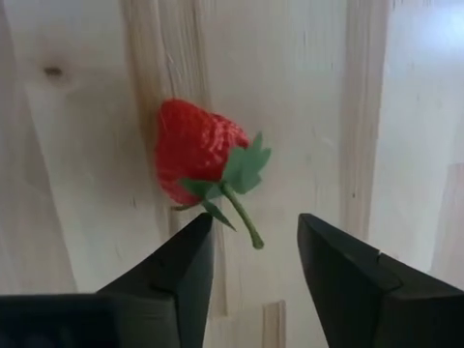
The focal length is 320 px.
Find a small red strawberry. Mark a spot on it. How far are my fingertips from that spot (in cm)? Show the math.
Where the fingertips would meet: at (263, 226), depth ≈ 10.9 cm
Small red strawberry: at (209, 163), depth ≈ 10.5 cm
Ahead = object depth − fingertip depth = 10.5 − 10.9 = -0.4 cm
Right of the fingertips ≈ -1.8 cm
Down from the fingertips ≈ -2.1 cm
Total distance = √(ahead² + right² + down²) = √((-0.4)² + (-1.8)² + (-2.1)²) = 2.8 cm
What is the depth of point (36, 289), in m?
0.117
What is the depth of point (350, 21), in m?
0.120
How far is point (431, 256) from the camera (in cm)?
17.0
